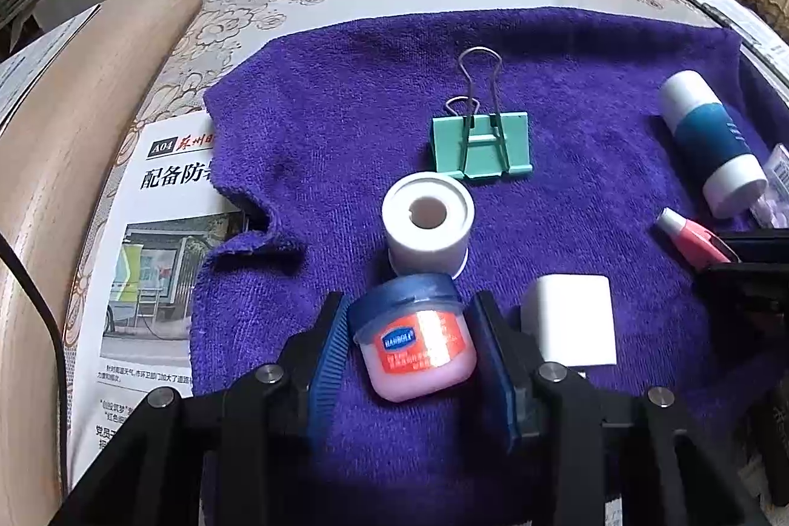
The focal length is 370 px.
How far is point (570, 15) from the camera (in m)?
0.182
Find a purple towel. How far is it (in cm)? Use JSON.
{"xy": [319, 119], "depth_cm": 16.9}
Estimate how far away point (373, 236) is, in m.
0.143
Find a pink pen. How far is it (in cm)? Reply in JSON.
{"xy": [696, 242], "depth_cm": 12.2}
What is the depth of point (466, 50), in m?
0.184
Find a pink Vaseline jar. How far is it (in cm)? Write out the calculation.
Location: (410, 332)
Opposite edges: (362, 353), (463, 317)
Size in the image = √((463 - 362)² + (353 - 317)²) = 107 px
Physical size ≈ 3.2 cm
Depth = focal length × physical size / size in the image = 370 × 3.2 / 107 = 11.1 cm
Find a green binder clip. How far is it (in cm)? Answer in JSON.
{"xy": [474, 146], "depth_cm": 15.0}
